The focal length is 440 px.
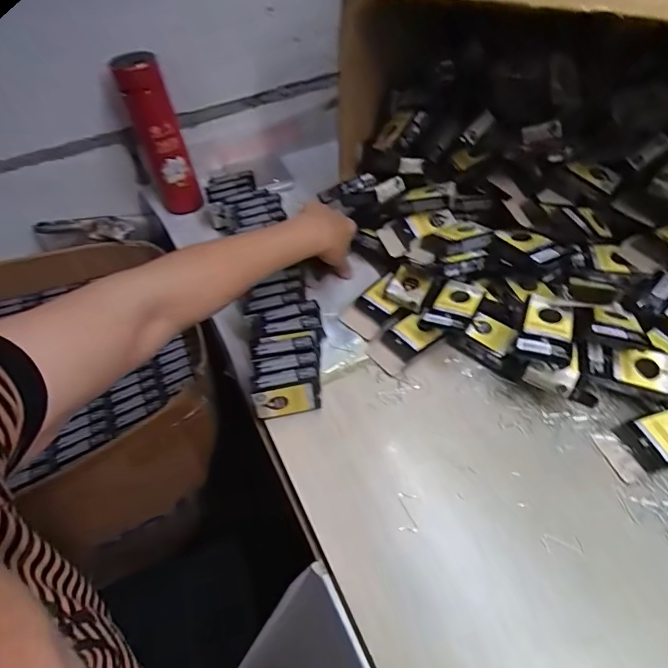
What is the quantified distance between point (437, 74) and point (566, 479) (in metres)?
0.556

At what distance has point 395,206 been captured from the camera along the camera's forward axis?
1.956 ft

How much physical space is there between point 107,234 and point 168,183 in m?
0.141

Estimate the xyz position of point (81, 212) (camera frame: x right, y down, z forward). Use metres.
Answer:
(-0.447, -0.214, 0.771)

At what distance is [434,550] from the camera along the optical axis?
39.0 centimetres

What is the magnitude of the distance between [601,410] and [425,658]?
307 mm

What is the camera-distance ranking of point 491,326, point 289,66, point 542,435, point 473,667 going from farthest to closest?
point 289,66 > point 491,326 > point 542,435 > point 473,667

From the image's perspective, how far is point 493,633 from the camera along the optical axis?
1.160ft

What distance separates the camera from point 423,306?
1.773ft

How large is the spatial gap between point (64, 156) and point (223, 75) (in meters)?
0.285

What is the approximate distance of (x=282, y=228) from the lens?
1.591 ft

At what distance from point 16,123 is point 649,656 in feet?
3.387

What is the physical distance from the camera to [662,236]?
1.689 feet

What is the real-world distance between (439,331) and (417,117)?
31.0 cm

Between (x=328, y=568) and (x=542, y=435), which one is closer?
(x=328, y=568)

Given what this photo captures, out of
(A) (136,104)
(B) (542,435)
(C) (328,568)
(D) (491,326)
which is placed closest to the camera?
(C) (328,568)

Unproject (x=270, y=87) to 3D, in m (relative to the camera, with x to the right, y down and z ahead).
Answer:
(-0.109, -0.423, 0.747)

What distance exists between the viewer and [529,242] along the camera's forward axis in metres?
0.536

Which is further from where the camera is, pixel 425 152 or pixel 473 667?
pixel 425 152

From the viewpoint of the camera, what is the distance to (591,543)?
389 mm

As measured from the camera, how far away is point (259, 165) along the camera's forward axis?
84.8 cm

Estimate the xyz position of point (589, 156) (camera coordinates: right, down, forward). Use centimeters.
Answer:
(32.0, -22.3, 54.7)

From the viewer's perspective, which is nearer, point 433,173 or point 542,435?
point 542,435
